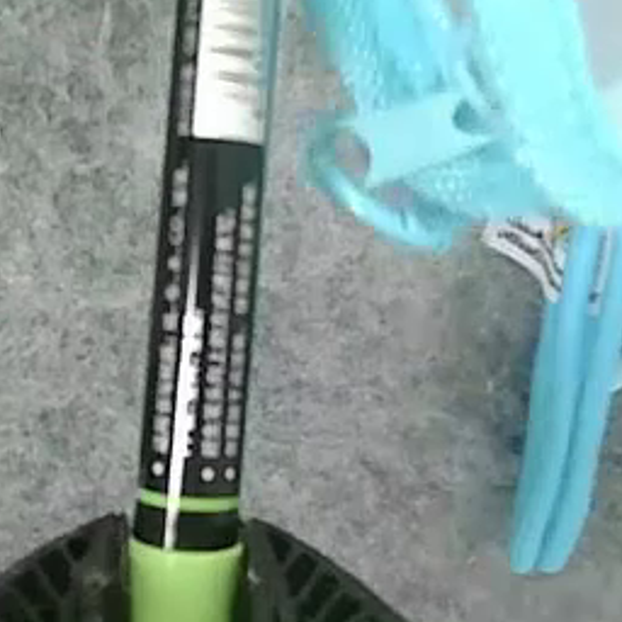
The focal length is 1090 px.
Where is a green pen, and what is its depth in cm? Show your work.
Location: (207, 283)
Edges: (150, 354), (249, 361)
Apparent size = √((249 − 150)² + (361 − 354)²) = 99 px
Actual size ≈ 1.2 cm
Distance from the camera = focal length × actual size / apparent size = 1090 × 1.2 / 99 = 13.2 cm
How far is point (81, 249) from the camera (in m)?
0.204
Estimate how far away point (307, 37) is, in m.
0.194
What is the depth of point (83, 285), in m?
0.206
